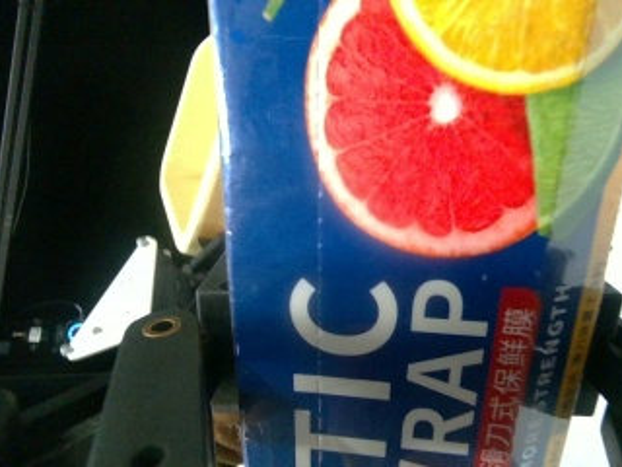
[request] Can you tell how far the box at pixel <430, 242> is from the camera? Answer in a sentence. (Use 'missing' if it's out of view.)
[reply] The box at pixel <430, 242> has a depth from the camera of 0.062 metres.
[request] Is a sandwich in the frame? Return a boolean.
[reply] False
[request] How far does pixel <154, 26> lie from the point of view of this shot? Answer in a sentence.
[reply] The distance from the camera to pixel <154, 26> is 1.018 metres.
